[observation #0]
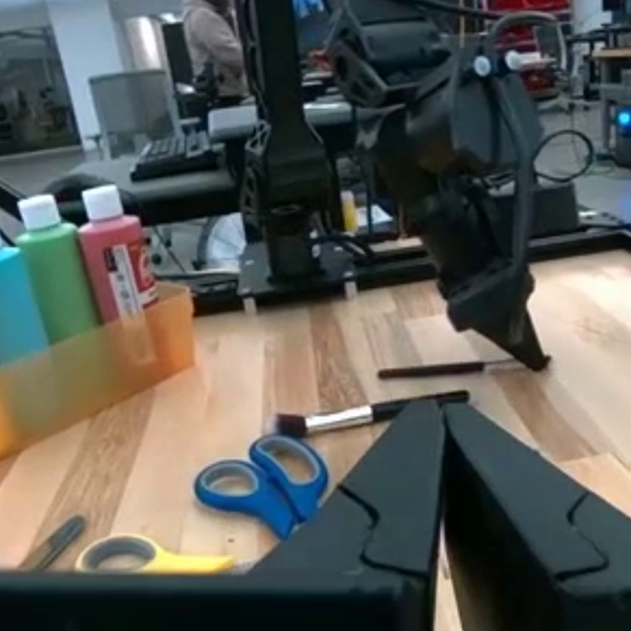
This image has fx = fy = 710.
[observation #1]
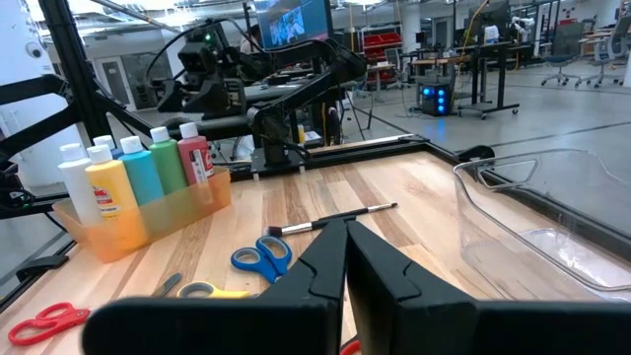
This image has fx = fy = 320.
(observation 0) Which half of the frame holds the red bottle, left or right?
left
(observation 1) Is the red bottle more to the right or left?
left
